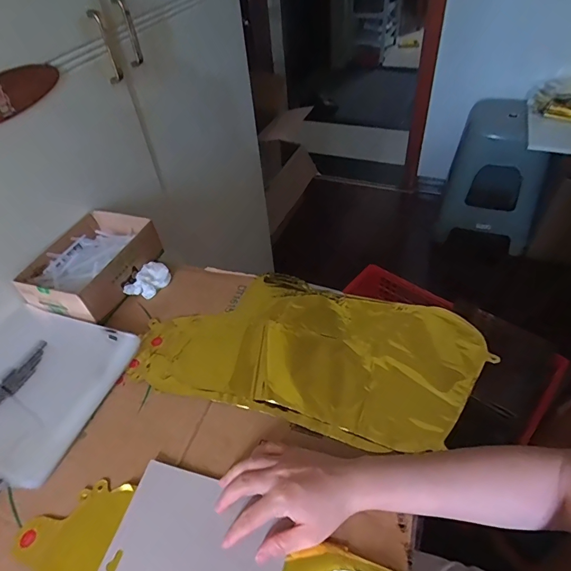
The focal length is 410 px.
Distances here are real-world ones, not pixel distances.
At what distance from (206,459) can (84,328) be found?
0.27 metres

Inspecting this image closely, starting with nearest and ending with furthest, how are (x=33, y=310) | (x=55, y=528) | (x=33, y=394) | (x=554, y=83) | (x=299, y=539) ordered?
(x=299, y=539)
(x=55, y=528)
(x=33, y=394)
(x=33, y=310)
(x=554, y=83)

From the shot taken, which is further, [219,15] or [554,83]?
[554,83]

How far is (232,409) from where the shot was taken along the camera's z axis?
0.48 meters

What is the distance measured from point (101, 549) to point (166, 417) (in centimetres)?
13.7

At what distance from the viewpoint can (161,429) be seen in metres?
0.47

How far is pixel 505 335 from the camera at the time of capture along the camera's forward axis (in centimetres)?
79.8

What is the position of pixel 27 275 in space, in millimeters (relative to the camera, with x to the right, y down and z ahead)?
(-379, -14, 596)

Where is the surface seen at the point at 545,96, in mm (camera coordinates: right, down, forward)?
(1135, -824, 1766)

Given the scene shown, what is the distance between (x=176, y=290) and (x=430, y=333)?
15.17 inches

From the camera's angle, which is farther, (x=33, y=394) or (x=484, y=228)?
(x=484, y=228)

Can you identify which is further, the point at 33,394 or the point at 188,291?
the point at 188,291

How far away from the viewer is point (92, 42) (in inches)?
24.92

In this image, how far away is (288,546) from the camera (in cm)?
36.3

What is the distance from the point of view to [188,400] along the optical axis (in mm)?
492

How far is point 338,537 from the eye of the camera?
0.39 m

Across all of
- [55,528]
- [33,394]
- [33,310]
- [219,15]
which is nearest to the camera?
[55,528]

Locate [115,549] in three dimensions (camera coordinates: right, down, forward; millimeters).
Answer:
(-162, 250, 385)

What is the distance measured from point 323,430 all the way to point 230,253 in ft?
3.63

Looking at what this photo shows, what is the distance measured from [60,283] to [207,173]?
0.83 m

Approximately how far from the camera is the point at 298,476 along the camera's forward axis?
38.5 centimetres

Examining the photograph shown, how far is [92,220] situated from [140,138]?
0.19 metres

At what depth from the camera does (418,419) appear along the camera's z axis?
46.4cm
